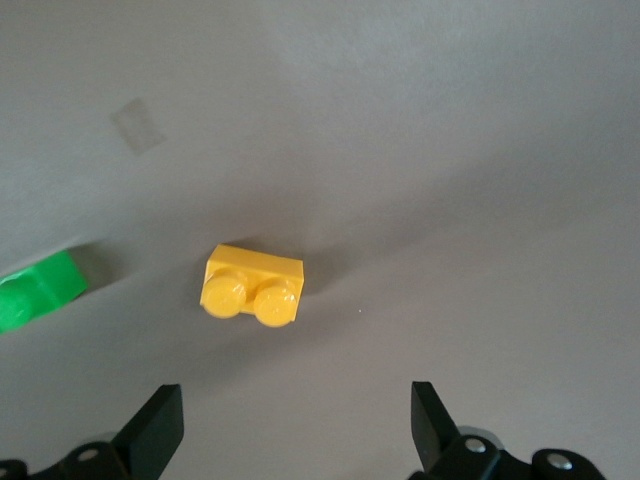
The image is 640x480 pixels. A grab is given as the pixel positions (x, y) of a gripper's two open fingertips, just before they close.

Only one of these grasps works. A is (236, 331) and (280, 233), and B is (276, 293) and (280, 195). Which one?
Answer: A

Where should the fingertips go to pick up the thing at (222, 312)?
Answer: [[246, 317], [261, 247]]

